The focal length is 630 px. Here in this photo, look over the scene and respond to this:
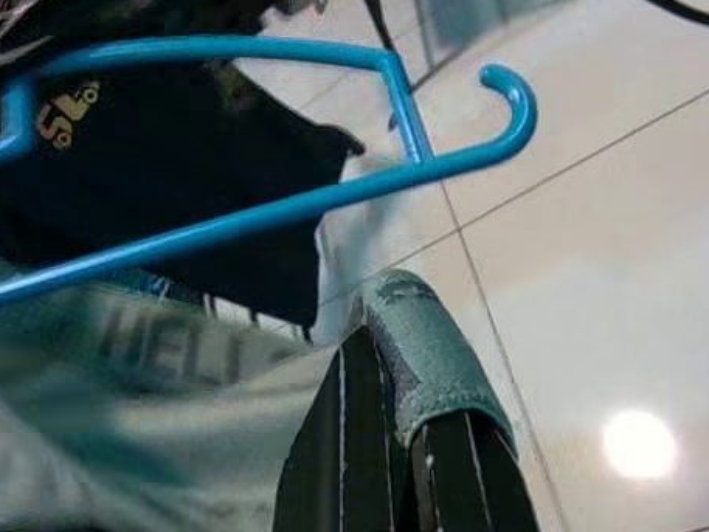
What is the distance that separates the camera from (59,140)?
0.73m

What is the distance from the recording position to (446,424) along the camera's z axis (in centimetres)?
7.5

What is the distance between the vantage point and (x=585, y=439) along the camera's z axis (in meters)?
0.88

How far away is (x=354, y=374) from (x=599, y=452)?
881mm

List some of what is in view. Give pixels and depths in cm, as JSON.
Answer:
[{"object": "hem", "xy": [411, 351], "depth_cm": 8.5}]

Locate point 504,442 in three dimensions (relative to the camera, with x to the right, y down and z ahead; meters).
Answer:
(0.018, 0.021, 0.076)

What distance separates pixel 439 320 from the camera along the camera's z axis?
3.68 inches

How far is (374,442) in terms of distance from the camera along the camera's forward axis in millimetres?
73

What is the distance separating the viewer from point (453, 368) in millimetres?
82

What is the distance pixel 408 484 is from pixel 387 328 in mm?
25

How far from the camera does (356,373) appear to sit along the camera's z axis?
83 mm

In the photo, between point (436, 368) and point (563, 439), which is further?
point (563, 439)

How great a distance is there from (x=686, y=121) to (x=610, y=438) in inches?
19.52

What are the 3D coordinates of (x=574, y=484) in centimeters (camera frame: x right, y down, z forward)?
(30.3, 30.1, 86.5)

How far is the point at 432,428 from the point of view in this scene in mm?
75

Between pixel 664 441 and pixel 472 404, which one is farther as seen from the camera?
pixel 664 441

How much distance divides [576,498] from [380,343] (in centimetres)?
87.8
